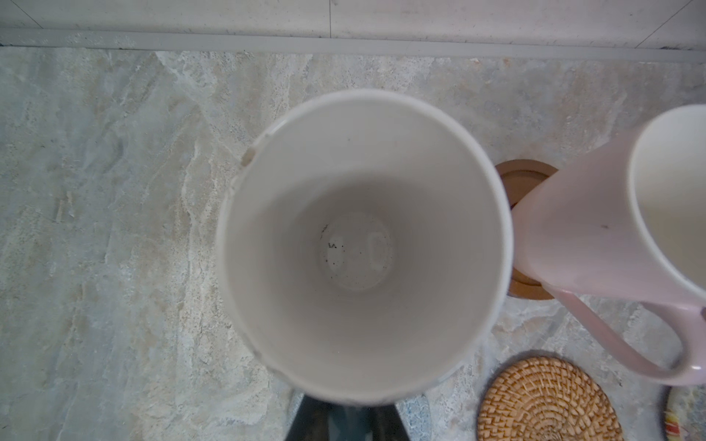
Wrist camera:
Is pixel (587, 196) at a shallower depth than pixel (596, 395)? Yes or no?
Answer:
Yes
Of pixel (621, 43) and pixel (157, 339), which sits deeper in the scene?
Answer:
Pixel (621, 43)
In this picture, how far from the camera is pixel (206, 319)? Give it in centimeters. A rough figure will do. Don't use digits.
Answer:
Twenty centimetres
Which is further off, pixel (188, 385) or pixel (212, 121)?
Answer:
Pixel (212, 121)
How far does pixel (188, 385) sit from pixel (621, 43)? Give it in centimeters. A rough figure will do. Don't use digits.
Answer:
Fifty-two centimetres
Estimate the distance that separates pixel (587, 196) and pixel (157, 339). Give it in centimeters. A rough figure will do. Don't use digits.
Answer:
Twenty-nine centimetres
